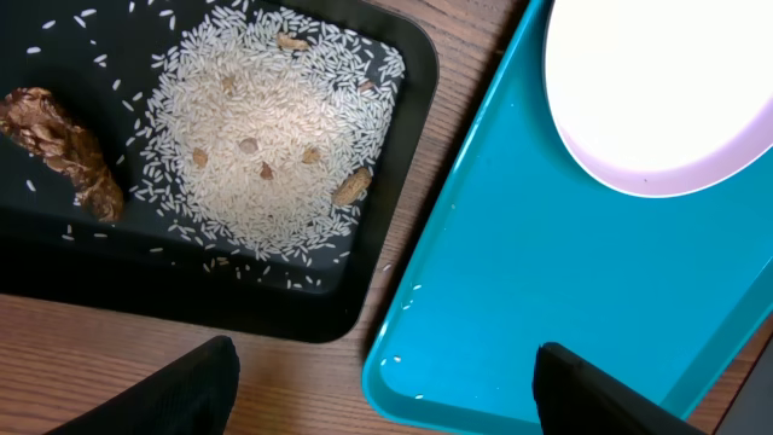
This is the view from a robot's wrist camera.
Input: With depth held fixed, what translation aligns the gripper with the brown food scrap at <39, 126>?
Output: left 169mm and up 29mm
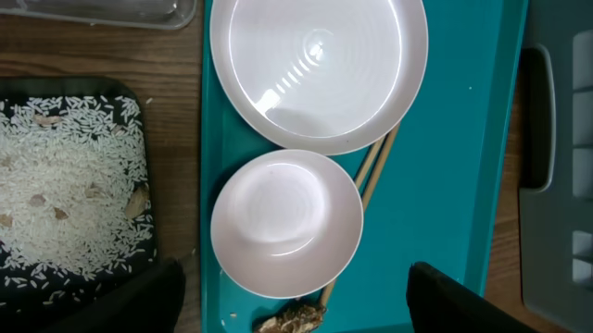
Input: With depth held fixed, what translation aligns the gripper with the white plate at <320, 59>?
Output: right 20mm and up 41mm
